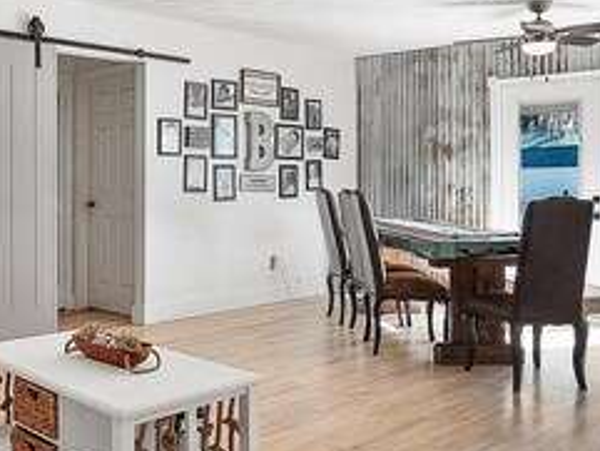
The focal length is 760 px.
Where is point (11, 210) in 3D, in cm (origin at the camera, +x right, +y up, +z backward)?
(-190, 10, -481)

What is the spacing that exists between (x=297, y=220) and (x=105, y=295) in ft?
6.33

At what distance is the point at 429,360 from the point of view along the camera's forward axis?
500 centimetres

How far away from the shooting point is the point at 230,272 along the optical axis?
21.7 ft

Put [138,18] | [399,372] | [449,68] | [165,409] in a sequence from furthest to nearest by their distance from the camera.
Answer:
1. [449,68]
2. [138,18]
3. [399,372]
4. [165,409]

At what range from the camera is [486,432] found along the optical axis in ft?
12.1

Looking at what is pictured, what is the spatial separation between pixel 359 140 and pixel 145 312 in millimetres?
3082

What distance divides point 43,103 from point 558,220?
130 inches

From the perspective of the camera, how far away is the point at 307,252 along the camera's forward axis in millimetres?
7348

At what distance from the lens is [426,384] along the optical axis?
4428 mm

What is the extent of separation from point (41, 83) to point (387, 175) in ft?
12.4

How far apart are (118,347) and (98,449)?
388 millimetres

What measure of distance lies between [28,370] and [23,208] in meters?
2.43

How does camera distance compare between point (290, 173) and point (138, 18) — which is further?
point (290, 173)

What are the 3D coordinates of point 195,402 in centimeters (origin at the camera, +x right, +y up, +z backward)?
(-35, -57, -253)

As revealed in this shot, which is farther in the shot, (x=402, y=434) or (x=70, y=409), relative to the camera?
(x=402, y=434)

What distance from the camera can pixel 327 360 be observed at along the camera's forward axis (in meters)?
4.95

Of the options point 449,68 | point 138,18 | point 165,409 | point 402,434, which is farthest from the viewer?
point 449,68

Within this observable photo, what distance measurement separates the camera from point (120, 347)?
277 cm

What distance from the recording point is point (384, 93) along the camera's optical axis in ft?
24.9

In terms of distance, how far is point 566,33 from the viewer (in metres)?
5.08

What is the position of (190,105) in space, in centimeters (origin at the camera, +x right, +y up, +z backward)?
(-91, 99, -611)

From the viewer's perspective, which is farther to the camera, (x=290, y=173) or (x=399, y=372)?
(x=290, y=173)
